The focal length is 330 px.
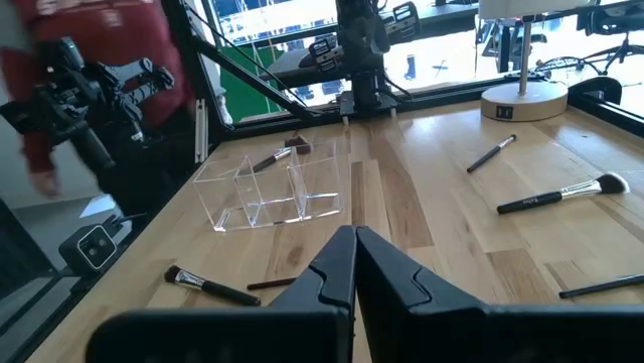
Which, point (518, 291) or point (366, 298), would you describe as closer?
point (366, 298)

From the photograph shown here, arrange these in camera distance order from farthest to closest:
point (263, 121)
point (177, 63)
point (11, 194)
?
1. point (11, 194)
2. point (263, 121)
3. point (177, 63)

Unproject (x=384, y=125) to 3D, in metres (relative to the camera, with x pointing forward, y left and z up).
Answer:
(0.676, -0.115, 0.117)

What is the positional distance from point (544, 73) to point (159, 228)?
2.687ft

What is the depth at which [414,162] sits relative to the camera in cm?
51.1

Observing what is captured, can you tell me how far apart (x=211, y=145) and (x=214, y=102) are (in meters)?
0.099

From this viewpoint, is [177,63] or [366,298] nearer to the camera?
[366,298]

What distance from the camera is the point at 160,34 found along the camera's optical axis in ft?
2.116

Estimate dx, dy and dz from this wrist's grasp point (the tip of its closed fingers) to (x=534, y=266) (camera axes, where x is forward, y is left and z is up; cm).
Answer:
(18.5, -17.7, -5.9)

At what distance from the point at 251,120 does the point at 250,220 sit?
1.484 ft

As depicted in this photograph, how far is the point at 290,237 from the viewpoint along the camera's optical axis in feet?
1.321

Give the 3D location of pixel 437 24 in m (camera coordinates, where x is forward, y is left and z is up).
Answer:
(1.034, -0.345, 0.502)

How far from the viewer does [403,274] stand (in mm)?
70

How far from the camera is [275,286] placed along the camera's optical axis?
33.3 centimetres

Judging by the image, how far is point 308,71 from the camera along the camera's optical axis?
3.647 ft

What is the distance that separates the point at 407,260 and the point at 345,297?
2.4 cm

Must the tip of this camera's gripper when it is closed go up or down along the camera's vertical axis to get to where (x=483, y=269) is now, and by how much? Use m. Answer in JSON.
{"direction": "down", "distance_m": 0.063}

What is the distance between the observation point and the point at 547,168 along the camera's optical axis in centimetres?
42.7

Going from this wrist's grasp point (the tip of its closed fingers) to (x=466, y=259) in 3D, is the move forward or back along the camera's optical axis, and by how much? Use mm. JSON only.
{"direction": "forward", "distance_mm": 207}

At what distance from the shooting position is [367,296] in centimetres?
8.6

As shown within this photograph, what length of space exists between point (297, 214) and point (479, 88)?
21.07 inches

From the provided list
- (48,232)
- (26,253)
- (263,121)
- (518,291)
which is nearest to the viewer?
(518,291)

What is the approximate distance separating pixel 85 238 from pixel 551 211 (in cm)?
54.7

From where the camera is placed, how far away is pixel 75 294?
0.378 m

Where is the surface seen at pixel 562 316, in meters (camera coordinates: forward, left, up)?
(0.035, -0.026, -0.015)

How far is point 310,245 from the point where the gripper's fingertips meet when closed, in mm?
280

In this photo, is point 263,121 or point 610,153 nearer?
point 610,153
